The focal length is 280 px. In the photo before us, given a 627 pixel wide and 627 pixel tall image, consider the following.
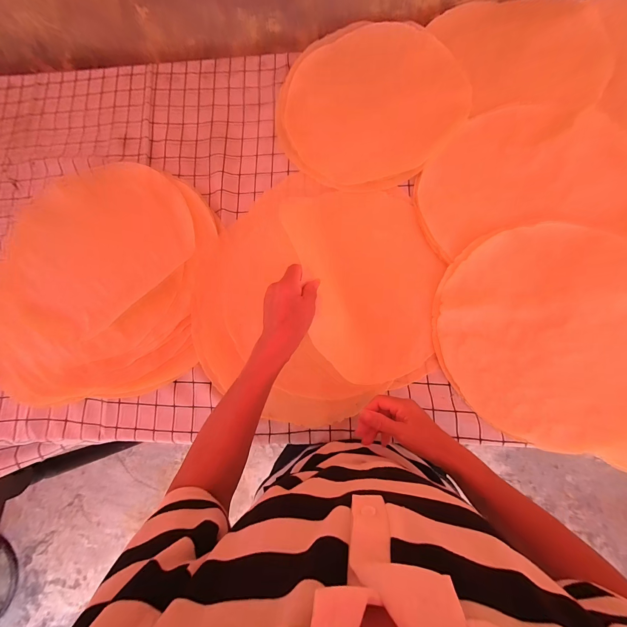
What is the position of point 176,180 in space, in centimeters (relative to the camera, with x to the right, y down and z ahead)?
(-27.6, -26.8, 57.4)

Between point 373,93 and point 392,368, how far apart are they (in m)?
0.543

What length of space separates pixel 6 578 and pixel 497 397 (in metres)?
2.053

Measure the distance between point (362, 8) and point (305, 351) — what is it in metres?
0.723

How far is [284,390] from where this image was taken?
1.558 feet

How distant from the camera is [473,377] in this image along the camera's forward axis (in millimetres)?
471

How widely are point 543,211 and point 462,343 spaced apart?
27.5 cm

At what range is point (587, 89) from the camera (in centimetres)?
50.4

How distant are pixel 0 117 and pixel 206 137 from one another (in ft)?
1.567

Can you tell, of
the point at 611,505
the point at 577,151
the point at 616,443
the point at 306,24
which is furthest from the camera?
the point at 611,505

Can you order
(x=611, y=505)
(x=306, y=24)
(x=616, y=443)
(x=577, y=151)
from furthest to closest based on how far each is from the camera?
(x=611, y=505)
(x=306, y=24)
(x=577, y=151)
(x=616, y=443)

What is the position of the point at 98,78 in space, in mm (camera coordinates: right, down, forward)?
(-484, -531, 641)

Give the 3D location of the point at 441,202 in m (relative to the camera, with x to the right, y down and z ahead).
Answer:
(0.236, -0.204, 0.522)

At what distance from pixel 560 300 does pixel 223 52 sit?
3.009ft

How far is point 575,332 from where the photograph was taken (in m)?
0.460

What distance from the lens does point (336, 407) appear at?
0.472 m

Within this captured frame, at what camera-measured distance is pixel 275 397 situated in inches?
18.73

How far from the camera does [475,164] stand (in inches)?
20.51

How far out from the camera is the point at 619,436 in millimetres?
432

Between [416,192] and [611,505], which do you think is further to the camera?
[611,505]

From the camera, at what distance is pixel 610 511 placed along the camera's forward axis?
107.2 cm

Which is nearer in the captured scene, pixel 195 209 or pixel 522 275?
pixel 522 275
